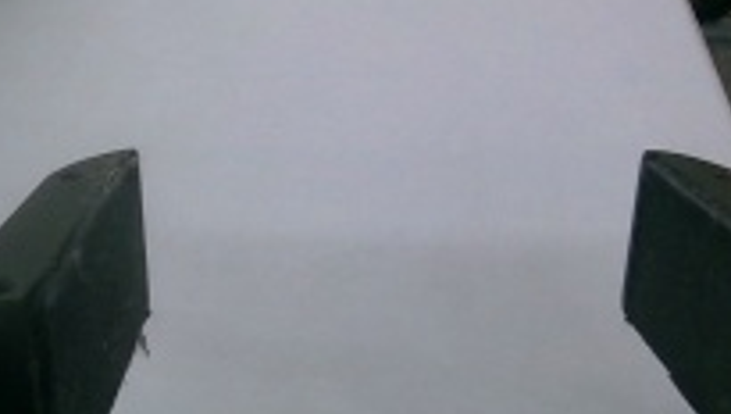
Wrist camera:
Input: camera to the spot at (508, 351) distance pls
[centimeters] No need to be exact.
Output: 15 cm.
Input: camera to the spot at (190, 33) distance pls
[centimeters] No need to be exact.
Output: 22 cm.
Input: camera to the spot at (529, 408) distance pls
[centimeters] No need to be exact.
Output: 14 cm.
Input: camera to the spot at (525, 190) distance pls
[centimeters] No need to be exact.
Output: 18 cm.
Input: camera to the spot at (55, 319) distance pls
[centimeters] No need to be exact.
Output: 7 cm.
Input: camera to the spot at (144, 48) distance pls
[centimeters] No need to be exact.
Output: 22 cm.
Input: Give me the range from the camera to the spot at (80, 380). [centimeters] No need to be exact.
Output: 8 cm.
